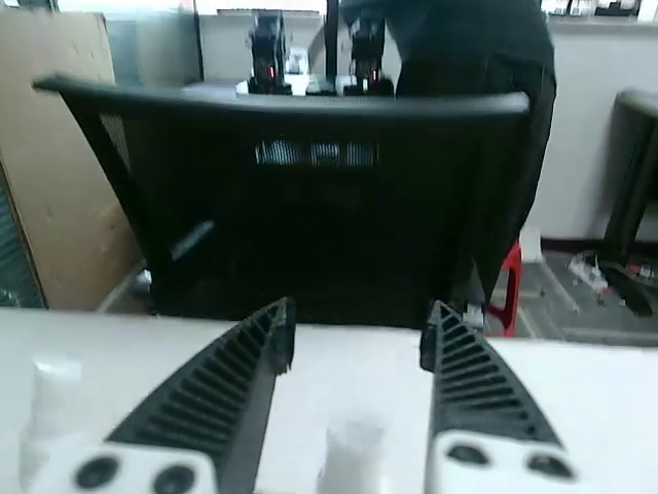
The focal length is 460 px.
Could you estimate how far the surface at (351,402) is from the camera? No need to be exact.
32 cm
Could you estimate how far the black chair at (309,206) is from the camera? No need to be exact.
50 cm
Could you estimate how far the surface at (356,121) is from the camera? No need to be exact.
42 cm
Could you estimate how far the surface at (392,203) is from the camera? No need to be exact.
48 cm
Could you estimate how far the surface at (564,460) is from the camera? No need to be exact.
7 cm
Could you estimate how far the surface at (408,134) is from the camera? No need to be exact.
42 cm
